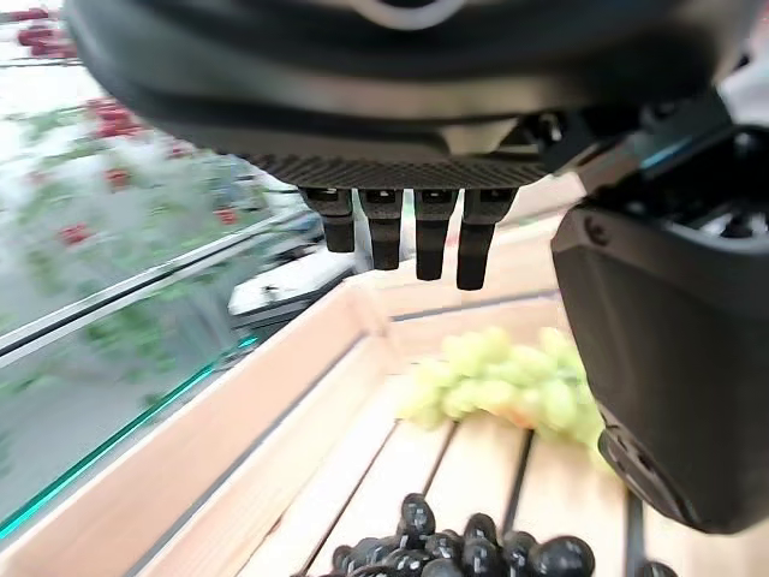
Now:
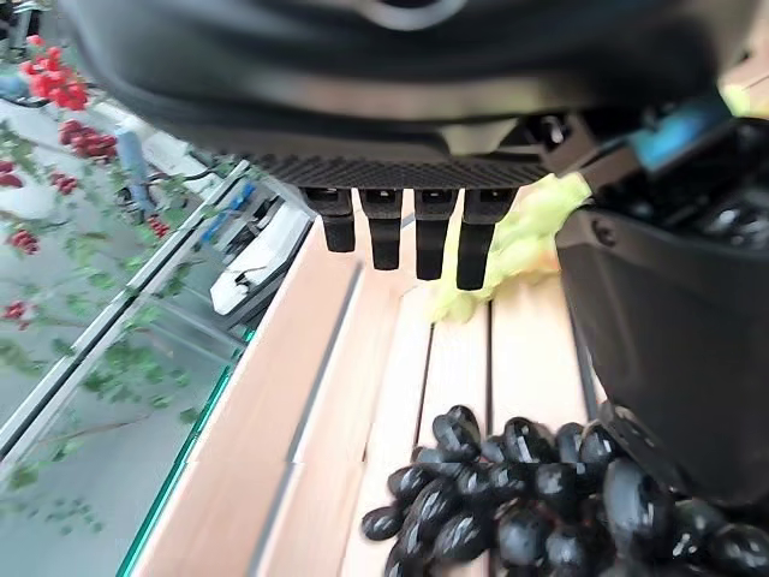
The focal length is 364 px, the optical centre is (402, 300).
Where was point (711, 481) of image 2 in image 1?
on the gripper
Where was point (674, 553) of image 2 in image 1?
out of view
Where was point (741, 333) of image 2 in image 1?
on the gripper
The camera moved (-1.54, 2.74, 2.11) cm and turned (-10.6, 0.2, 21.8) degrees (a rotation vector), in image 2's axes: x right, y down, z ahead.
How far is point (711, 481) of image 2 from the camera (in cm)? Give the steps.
Match in image 1: it moves with the camera, so can't triangulate
Depth ≈ 8.2 cm
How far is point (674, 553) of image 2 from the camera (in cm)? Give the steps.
Match in image 1: out of view, so can't triangulate
Depth ≈ 11.9 cm
